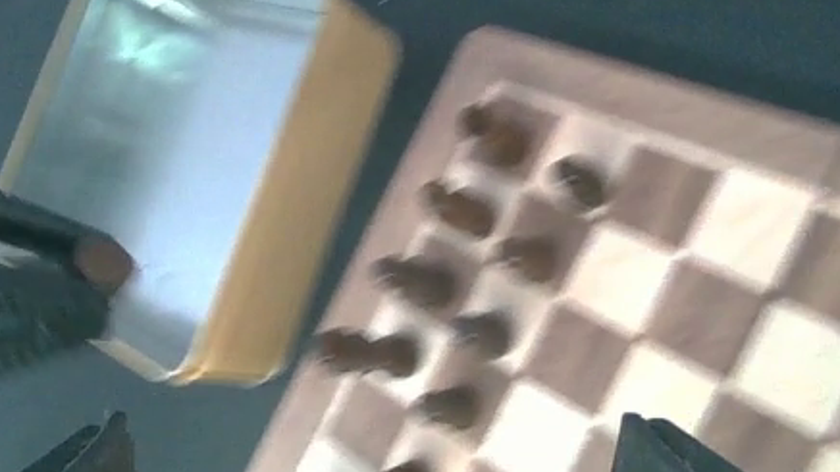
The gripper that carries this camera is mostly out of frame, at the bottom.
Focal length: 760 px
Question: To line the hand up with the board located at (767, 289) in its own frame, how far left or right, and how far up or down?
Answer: Right by 0.120 m, then down by 0.052 m.

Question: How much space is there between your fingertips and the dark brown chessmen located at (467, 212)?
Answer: Around 0.189 m.

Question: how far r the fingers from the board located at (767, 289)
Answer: Around 0.178 m.

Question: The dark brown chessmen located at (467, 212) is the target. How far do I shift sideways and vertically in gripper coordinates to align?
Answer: Right by 0.035 m, then down by 0.055 m.

